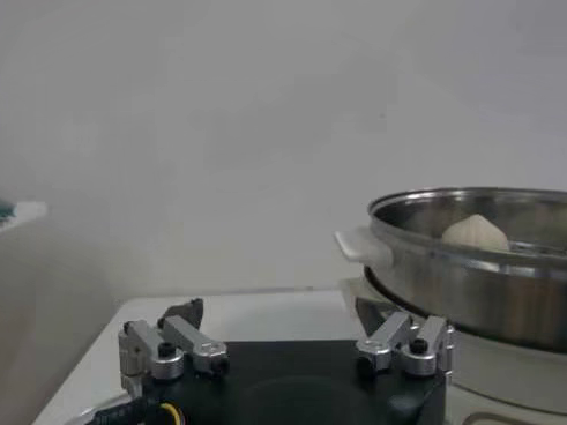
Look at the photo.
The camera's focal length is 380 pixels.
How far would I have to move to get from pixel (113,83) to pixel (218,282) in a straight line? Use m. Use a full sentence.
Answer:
A string stretched from pixel (113,83) to pixel (218,282) would measure 0.405m.
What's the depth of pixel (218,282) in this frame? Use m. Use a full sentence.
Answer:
The z-distance from the camera to pixel (218,282) is 0.734m.
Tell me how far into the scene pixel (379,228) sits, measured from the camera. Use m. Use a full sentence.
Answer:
The camera is separated from pixel (379,228) by 0.378m.
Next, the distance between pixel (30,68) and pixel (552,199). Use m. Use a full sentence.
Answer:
A string stretched from pixel (30,68) to pixel (552,199) would measure 0.810m.
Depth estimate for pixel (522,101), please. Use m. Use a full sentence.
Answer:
The range from the camera to pixel (522,101) is 0.689m.
